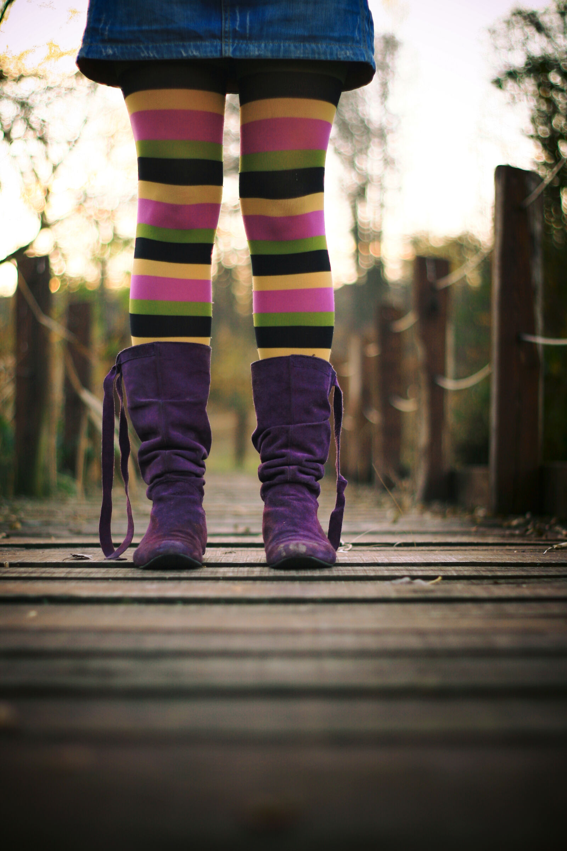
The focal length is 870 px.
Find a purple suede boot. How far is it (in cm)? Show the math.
Pixel: (161, 449)
Edges: (160, 342), (161, 567)
Size in the image = √((161 - 160)² + (567 - 342)²) = 225 px
Actual size ≈ 31.0 cm
Distance from the camera = focal length × actual size / size in the image = 870 × 31.0 / 225 = 119.9 cm
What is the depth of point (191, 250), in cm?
123.7
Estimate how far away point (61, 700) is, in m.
0.710
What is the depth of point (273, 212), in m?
1.241
